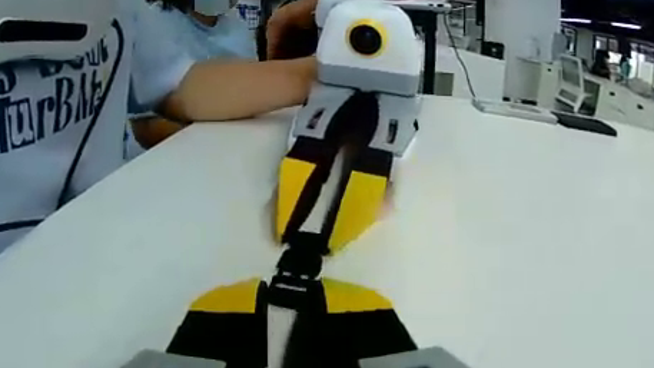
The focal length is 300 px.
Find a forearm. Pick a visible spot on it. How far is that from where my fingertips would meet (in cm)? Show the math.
Where the fingertips would meet: pixel (318, 272), depth: about 12.8 cm
Forearm: pixel (235, 89), depth: about 34.7 cm
Ahead = object depth - fingertip depth = 34.7 - 12.8 = 21.9 cm
Right of the fingertips: about -8.0 cm
Down from the fingertips: about -12.6 cm
Total distance = sqrt(ahead^2 + right^2 + down^2) = sqrt(21.9^2 + (-8.0)^2 + (-12.6)^2) = 26.5 cm
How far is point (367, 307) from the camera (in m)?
0.087
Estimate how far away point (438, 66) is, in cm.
175.7
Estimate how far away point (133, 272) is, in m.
0.128
